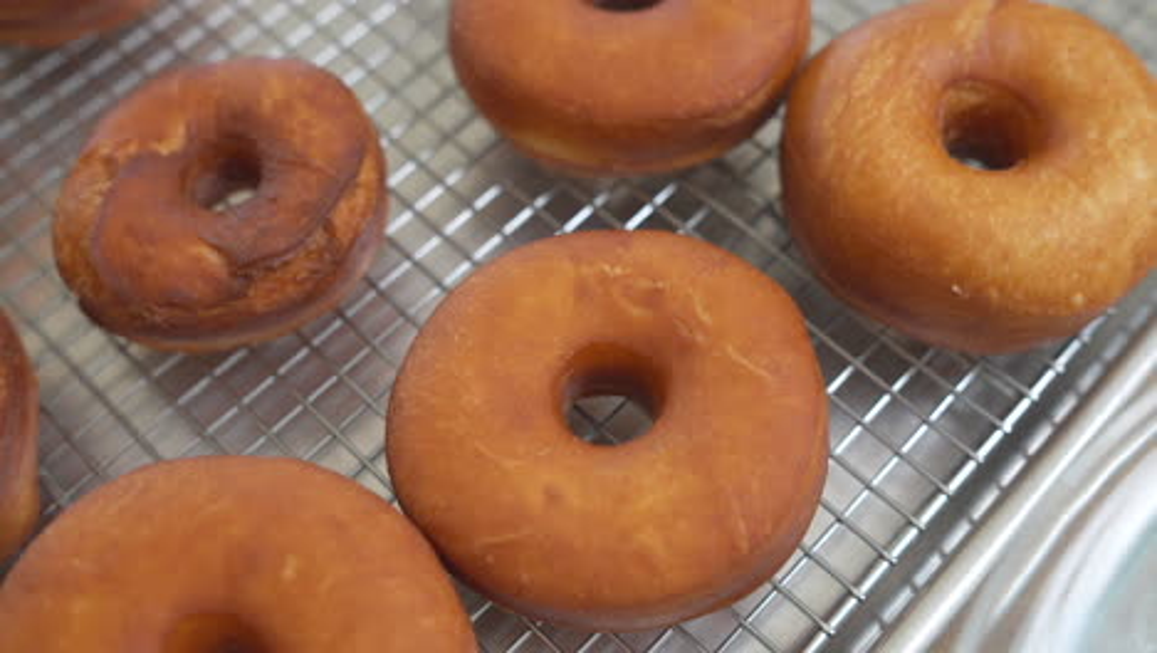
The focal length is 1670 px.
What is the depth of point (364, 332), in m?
0.39
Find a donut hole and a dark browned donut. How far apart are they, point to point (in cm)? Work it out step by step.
Donut hole: pixel (611, 396), depth ≈ 37.2 cm
Dark browned donut: pixel (243, 246), depth ≈ 35.7 cm
Difference across the image ≈ 8.5 cm
Depth difference = 37.2 − 35.7 = 1.5 cm
Total distance = √(difference across the image² + depth difference²) = √(8.5² + 1.5²) = 8.6 cm
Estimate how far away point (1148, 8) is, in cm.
43.0
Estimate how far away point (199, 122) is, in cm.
37.8
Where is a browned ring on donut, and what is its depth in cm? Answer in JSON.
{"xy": [644, 486], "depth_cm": 32.4}
